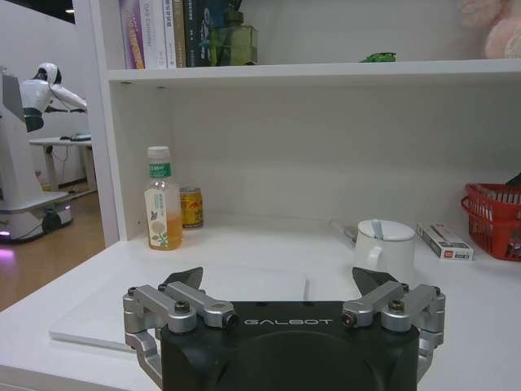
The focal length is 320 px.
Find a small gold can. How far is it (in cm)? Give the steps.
Location: (191, 207)
Endpoints: (190, 187), (193, 227)
Apparent size = √((193 - 190)² + (227 - 187)²) = 40 px
Actual size ≈ 9.4 cm
Depth = focal length × actual size / apparent size = 320 × 9.4 / 40 = 75.2 cm
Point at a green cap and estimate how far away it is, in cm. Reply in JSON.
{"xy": [159, 152], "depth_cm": 60.8}
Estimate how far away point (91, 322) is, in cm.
40.3
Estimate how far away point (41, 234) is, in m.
2.626
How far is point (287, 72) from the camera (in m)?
0.530
